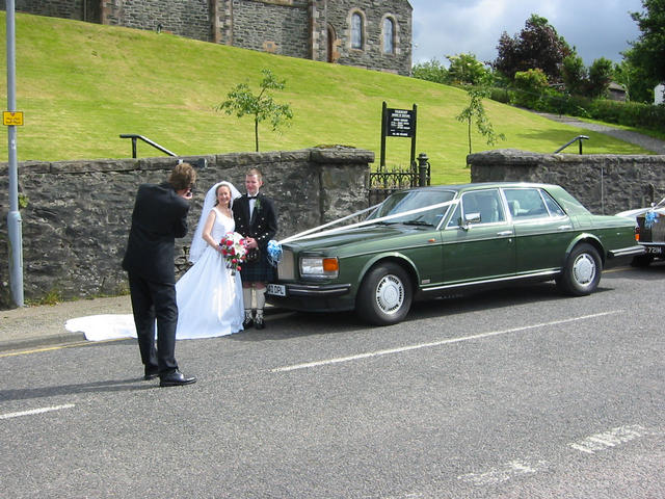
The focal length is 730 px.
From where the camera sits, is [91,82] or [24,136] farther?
[91,82]

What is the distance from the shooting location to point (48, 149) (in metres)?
22.3

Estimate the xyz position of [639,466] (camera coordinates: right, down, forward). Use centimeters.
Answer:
(175, 124, 416)

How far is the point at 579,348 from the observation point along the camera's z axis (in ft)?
22.8

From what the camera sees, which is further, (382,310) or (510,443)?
(382,310)

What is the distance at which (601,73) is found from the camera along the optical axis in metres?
57.8

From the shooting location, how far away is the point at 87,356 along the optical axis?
7.30 meters

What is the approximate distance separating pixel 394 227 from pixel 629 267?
19.3 feet

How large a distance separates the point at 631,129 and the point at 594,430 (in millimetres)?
46729

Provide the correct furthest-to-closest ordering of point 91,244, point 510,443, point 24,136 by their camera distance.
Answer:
point 24,136
point 91,244
point 510,443

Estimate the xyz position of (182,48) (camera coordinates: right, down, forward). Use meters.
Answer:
(-8.98, -12.03, 43.56)

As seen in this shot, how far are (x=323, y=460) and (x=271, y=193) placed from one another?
8070 mm

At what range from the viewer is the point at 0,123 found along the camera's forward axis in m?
23.9

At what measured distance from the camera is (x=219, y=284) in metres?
8.45

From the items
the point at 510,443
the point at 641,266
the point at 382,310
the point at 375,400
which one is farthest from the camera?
the point at 641,266

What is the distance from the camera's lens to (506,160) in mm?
14719

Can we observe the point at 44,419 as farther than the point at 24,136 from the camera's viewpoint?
No

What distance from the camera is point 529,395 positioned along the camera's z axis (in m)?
5.49

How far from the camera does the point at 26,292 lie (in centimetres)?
1007

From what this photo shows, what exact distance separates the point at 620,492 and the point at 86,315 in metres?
7.22

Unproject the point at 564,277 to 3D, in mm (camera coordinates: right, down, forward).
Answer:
(3125, 371, 9797)

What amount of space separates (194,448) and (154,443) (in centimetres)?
30

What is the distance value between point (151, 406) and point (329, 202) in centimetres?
729
